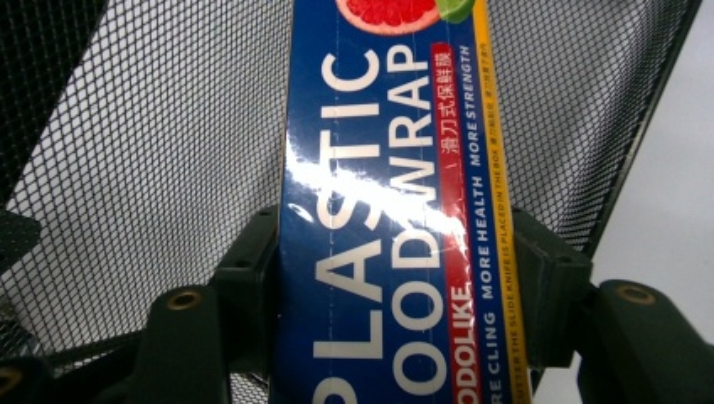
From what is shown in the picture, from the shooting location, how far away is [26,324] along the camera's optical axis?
0.840ft

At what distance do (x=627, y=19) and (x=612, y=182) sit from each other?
0.114m

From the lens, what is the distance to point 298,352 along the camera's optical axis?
7.7 cm

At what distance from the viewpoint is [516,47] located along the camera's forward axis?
0.196 meters

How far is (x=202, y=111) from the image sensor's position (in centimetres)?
24.5

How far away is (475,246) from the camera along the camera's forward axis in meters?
0.079

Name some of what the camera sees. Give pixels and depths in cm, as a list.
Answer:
- plastic wrap box (396, 209): 8.2 cm

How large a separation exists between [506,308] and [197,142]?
8.83 inches

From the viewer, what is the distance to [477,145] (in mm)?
85

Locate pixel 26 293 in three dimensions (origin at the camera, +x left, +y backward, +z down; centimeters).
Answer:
(23.5, -25.8, 6.5)

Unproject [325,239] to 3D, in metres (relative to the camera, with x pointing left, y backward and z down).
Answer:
(0.007, -0.082, 0.009)

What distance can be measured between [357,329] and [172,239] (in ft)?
0.657

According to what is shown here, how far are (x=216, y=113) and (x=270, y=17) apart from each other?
0.239 feet

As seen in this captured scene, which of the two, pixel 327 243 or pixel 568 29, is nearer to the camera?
pixel 327 243

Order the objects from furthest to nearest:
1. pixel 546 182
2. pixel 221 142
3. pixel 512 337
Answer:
pixel 221 142 > pixel 546 182 > pixel 512 337

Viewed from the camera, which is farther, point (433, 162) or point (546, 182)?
point (546, 182)

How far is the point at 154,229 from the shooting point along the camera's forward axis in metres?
0.242

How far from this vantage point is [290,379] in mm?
76
